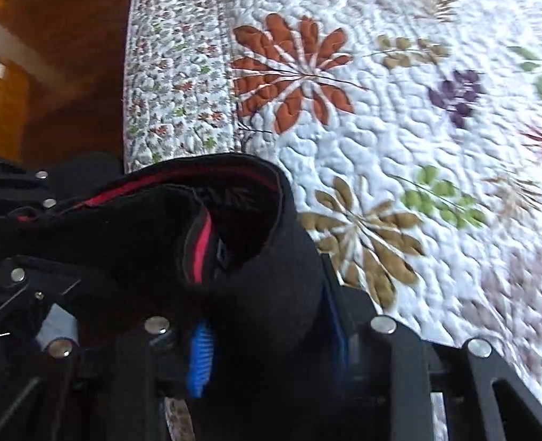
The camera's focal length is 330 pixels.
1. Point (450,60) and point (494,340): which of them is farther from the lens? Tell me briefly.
Farther: point (450,60)
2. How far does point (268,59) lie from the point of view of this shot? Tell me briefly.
0.363 m, roughly.
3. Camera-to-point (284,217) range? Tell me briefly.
About 0.095 m.
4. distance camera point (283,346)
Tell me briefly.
Somewhere near 0.095 m.
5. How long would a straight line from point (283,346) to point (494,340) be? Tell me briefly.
Approximately 0.318 m.
